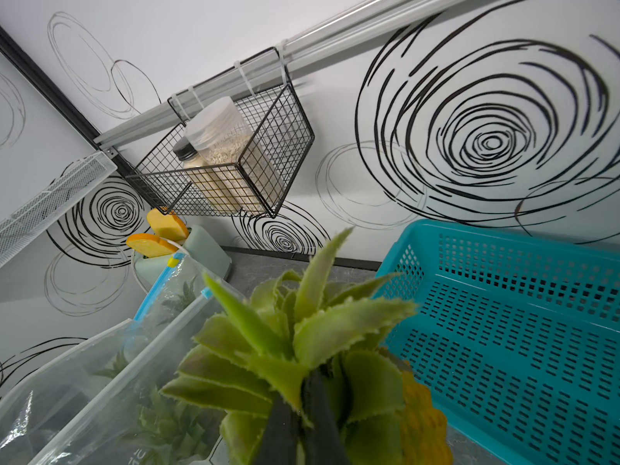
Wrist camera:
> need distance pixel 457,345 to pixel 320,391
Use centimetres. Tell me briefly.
The estimated distance from pixel 320,391 to pixel 457,345 is 43.1 cm.
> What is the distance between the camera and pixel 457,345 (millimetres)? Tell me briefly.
From the lens, pixel 457,345 is about 422 mm away.
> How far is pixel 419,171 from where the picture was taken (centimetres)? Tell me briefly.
From where the picture was taken, pixel 419,171 is about 41.0 cm away.
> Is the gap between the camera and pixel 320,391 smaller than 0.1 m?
Yes
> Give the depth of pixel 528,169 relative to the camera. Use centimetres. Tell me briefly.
Looking through the camera, pixel 528,169 is about 34.6 cm away.
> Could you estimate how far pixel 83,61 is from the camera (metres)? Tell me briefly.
The distance from the camera to pixel 83,61 is 0.521 m.
